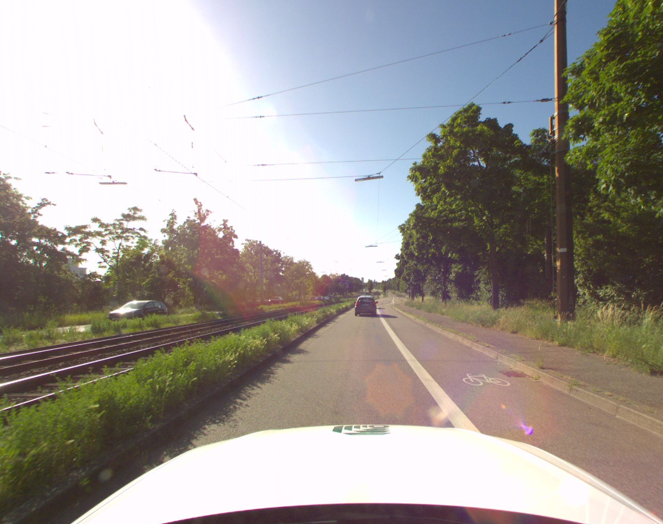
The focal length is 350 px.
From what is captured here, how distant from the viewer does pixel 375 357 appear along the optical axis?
26.7ft

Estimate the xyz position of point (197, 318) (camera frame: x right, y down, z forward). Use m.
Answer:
(-8.18, 3.54, 21.74)

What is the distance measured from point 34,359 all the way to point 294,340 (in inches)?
269

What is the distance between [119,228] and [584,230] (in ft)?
157

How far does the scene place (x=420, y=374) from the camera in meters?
6.43

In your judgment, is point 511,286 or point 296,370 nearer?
point 296,370

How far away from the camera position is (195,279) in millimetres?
36227

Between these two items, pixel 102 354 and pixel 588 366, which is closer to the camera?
pixel 588 366

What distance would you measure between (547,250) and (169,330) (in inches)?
635

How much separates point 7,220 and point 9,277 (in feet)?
16.6

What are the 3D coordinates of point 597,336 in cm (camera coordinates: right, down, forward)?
(638, 176, 768)

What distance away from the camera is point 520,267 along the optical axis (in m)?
23.5

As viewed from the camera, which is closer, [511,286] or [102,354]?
[102,354]

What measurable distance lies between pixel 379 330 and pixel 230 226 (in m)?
28.7

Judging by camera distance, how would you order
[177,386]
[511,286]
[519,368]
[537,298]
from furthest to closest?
[511,286], [537,298], [519,368], [177,386]

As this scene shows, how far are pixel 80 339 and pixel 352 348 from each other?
9823 mm

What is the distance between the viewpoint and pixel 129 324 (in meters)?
16.3

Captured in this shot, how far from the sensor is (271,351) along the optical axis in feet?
28.1

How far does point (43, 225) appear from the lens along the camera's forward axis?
2727 cm

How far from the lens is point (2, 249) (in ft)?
88.8

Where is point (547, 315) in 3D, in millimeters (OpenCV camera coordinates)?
(6542, 1605, 9871)

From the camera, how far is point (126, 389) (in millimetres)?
3528

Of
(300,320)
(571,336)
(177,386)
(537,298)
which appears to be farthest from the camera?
(537,298)
